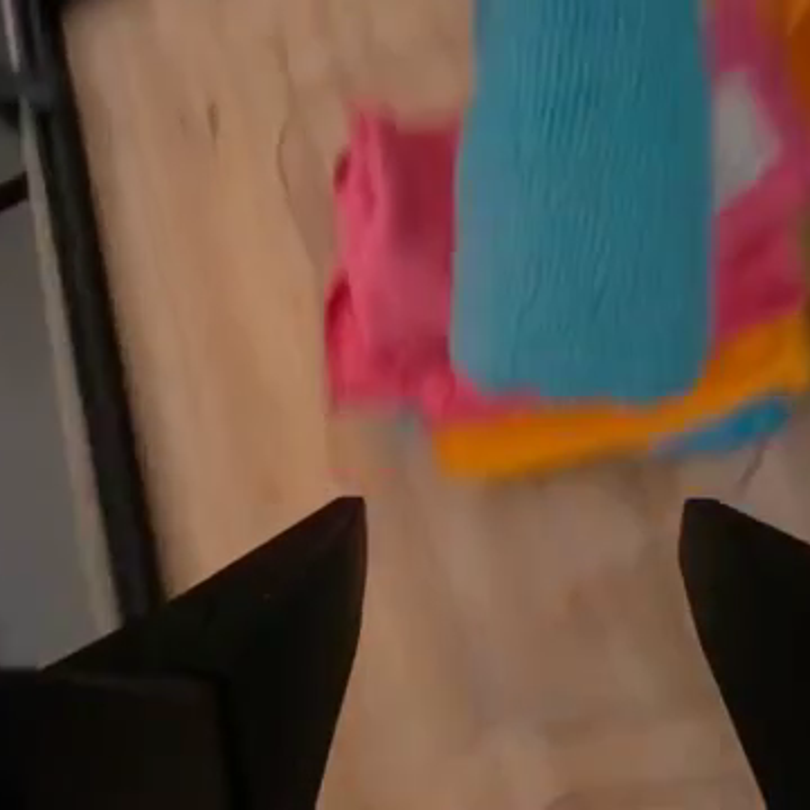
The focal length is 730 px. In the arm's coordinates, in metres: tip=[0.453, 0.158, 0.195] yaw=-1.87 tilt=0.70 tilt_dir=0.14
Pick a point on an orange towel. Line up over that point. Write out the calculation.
Orange towel: pixel (525, 442)
Going straight down, the gripper lands at: (668, 584)
Gap right in the picture ~ -0.043 m
Gap up in the picture ~ 0.050 m
Picture right, in the arm's axes = (cos(yaw), sin(yaw)) = (cos(-1.87), sin(-1.87)) = (-0.295, -0.956)
Picture up, in the arm's axes = (-sin(yaw), cos(yaw)) = (0.956, -0.295)
Move = gap right * picture right + gap up * picture up = -0.043 * (-0.295, -0.956) + 0.050 * (0.956, -0.295) = (0.060, 0.026) m
Goal = tip + move = (0.453, 0.158) + (0.060, 0.026) = (0.513, 0.184) m
Distance to move = sqrt(0.060**2 + 0.026**2) = 0.065 m
Lined up to begin with (within 0.02 m)? 0.065 >= 0.02, so no
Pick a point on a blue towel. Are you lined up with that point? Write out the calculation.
Blue towel: pixel (619, 93)
Going straight down, the gripper lands at: (668, 584)
Gap right in the picture ~ 0.014 m (measured parallel to the ground, though from here the point appears left of the landing spot)
Gap up in the picture ~ 0.089 m
Picture right, in the arm's axes = (cos(yaw), sin(yaw)) = (cos(-1.87), sin(-1.87)) = (-0.295, -0.956)
Picture up, in the arm's axes = (-sin(yaw), cos(yaw)) = (0.956, -0.295)
Move = gap right * picture right + gap up * picture up = 0.014 * (-0.295, -0.956) + 0.089 * (0.956, -0.295) = (0.081, -0.040) m
Goal = tip + move = (0.453, 0.158) + (0.081, -0.040) = (0.534, 0.118) m
Distance to move = sqrt(0.081**2 + (-0.040)**2) = 0.090 m
Lined up (within 0.02 m)? 0.090 >= 0.02, so no
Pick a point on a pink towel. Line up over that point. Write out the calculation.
Pink towel: pixel (390, 370)
Going straight down, the gripper lands at: (668, 584)
Gap right in the picture ~ -0.077 m
Gap up in the picture ~ 0.068 m
Picture right, in the arm's axes = (cos(yaw), sin(yaw)) = (cos(-1.87), sin(-1.87)) = (-0.295, -0.956)
Picture up, in the arm's axes = (-sin(yaw), cos(yaw)) = (0.956, -0.295)
Move = gap right * picture right + gap up * picture up = -0.077 * (-0.295, -0.956) + 0.068 * (0.956, -0.295) = (0.088, 0.054) m
Goal = tip + move = (0.453, 0.158) + (0.088, 0.054) = (0.541, 0.212) m
Distance to move = sqrt(0.088**2 + 0.054**2) = 0.103 m
Lined up to begin with (within 0.02 m)? 0.103 >= 0.02, so no
